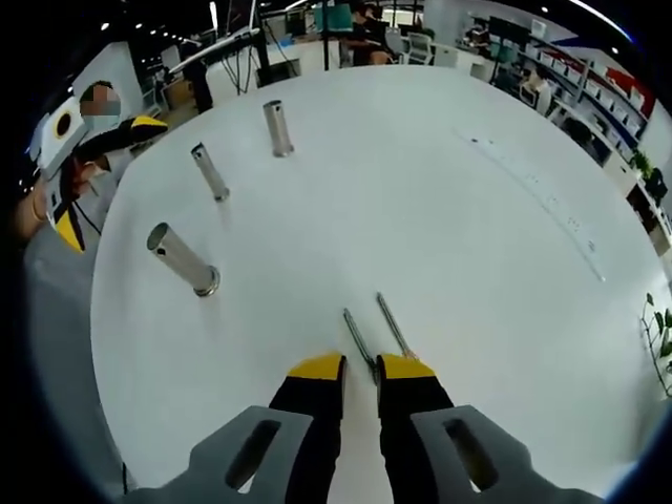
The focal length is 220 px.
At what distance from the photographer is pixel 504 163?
226 mm

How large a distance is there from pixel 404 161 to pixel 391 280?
138 mm

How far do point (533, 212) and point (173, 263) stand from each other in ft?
1.068

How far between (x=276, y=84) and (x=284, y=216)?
47.5 cm

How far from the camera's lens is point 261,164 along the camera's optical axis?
0.219m

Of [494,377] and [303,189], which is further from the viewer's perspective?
[303,189]

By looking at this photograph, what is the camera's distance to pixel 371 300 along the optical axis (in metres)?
0.141

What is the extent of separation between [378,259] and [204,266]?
0.128 metres

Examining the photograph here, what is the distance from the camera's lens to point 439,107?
1.012ft

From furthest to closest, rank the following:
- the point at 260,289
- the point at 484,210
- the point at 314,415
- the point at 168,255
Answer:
1. the point at 484,210
2. the point at 260,289
3. the point at 168,255
4. the point at 314,415

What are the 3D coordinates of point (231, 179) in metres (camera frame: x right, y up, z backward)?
(-0.131, 0.085, -0.210)

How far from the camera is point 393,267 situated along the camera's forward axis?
0.152 metres

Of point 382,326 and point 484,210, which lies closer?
point 382,326

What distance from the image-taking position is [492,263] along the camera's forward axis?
0.152 metres

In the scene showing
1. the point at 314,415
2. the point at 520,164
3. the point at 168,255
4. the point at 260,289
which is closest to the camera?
the point at 314,415

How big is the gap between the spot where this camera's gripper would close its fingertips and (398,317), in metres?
0.036

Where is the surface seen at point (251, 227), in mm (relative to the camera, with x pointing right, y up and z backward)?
(-83, 24, -173)

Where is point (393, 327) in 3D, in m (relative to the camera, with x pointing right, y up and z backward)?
(0.026, -0.043, -0.130)

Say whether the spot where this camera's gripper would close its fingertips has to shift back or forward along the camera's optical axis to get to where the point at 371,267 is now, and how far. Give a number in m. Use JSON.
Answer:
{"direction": "forward", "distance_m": 0.027}

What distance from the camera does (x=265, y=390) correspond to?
111 millimetres

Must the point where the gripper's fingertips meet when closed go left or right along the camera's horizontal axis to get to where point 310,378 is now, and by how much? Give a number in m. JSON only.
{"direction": "left", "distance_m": 0.021}

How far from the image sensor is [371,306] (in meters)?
0.139

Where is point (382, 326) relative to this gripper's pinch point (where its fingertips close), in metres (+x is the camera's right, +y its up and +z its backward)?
(0.016, 0.019, -0.007)

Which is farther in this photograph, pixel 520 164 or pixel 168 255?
pixel 520 164

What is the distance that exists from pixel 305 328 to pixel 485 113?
48.8 cm

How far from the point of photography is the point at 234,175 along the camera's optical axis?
0.212m

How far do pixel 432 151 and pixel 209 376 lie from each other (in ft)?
0.987
